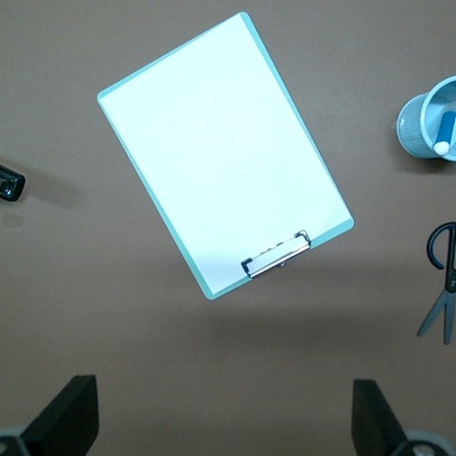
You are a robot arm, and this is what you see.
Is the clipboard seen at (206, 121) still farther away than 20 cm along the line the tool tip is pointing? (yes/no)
yes
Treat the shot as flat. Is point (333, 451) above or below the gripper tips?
below
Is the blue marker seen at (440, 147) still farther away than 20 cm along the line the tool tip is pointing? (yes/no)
yes
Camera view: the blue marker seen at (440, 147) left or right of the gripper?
right
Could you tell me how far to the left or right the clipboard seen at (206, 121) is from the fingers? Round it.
5 cm left
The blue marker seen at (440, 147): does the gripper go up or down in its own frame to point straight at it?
up
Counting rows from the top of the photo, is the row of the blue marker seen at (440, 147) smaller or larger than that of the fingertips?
smaller
